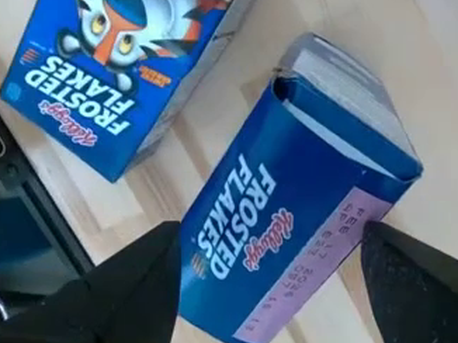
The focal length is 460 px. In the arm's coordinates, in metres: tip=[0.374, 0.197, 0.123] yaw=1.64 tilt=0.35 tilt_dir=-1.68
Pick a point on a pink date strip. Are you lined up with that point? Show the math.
Pink date strip: at (339, 246)
Going straight down, the gripper lands at: (273, 241)
Error right in the image ~ 0.015 m
Error up in the image ~ 0.000 m
Image right, in the arm's axes = (cos(yaw), sin(yaw)) = (cos(1.64), sin(1.64)) = (-0.069, 0.998)
Image up, in the arm's axes = (-sin(yaw), cos(yaw)) = (-0.998, -0.069)
Move = error right * image right + error up * image up = 0.015 * (-0.069, 0.998) + 0.000 * (-0.998, -0.069) = (-0.001, 0.015) m
New position = tip + move = (0.374, 0.197) + (-0.001, 0.015) = (0.373, 0.212) m
Length of the move = sqrt((-0.001)**2 + 0.015**2) = 0.015 m
Lined up (within 0.02 m)? 0.015 < 0.02, so yes
